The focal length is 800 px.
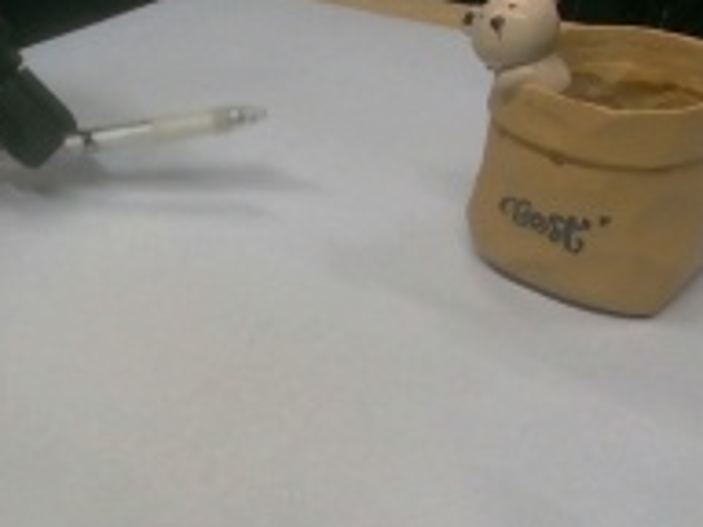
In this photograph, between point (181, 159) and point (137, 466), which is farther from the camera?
point (181, 159)

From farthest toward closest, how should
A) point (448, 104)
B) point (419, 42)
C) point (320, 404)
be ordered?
point (419, 42), point (448, 104), point (320, 404)

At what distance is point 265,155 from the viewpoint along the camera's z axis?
403mm

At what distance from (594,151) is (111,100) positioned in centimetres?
32.6

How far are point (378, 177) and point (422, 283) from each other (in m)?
0.086

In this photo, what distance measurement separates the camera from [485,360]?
26.7cm

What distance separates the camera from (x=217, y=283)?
31.2cm

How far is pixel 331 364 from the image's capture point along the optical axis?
10.62 inches

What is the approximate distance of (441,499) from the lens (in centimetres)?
22.2

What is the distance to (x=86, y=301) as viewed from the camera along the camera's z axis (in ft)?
1.006

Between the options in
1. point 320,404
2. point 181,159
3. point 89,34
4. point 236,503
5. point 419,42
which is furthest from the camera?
point 89,34

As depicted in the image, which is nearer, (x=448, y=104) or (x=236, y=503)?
(x=236, y=503)

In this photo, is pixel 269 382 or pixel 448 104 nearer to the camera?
pixel 269 382

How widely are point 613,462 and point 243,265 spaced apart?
156 mm

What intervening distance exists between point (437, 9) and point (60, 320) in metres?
0.442

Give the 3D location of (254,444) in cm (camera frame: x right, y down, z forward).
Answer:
(-3.0, 5.5, 24.2)

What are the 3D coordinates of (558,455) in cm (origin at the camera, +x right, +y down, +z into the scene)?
(5.7, 5.4, 23.4)

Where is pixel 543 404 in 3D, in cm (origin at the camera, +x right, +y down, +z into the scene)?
(5.7, 4.2, 25.0)

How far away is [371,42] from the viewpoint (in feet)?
1.728

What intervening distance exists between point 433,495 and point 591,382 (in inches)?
2.62

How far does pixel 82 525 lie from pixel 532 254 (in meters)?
0.170

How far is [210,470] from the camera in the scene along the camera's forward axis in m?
0.234

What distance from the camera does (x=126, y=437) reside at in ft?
0.807
